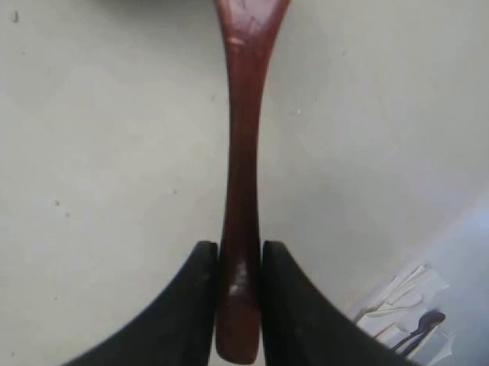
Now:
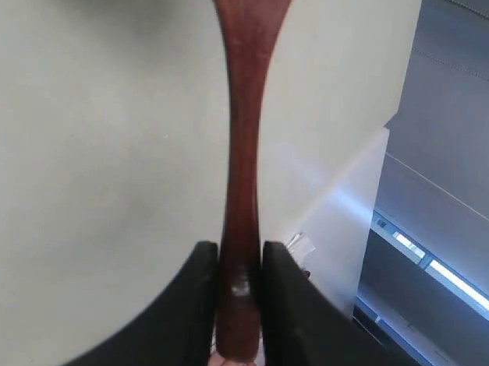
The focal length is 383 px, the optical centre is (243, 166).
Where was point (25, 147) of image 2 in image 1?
[93, 145]
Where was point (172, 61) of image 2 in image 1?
hidden
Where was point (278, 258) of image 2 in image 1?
on the gripper
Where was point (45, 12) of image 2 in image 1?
[98, 16]
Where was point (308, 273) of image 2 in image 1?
[440, 314]
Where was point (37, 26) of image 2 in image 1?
[92, 29]
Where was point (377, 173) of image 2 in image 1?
out of view
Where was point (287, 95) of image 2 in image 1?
[385, 97]
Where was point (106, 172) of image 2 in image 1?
[175, 174]
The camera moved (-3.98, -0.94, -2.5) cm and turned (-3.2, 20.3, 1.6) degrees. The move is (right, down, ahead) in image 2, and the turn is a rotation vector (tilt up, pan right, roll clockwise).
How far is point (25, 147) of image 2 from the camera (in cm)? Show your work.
Match in image 1: (93, 145)
Lens distortion: small
Corrected for the turn = (93, 145) rotated by (3.2, -20.3, -1.6) degrees = (-101, 123)
Disparity in x = -101 - 25 = -126 px
Pixels from centre = -101 - 243 = -344 px
Depth = (focal length × move right - pixels from centre × move ahead) / disparity = (383 × (-3.98) - (-344) × (-2.5)) / (-126) = (-1524.34 - 860) / (-126) = -2384.34 / (-126) = 18.9 cm
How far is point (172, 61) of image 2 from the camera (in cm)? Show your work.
Match in image 1: hidden, so can't triangulate
Depth by eye ≈ 22.2 cm
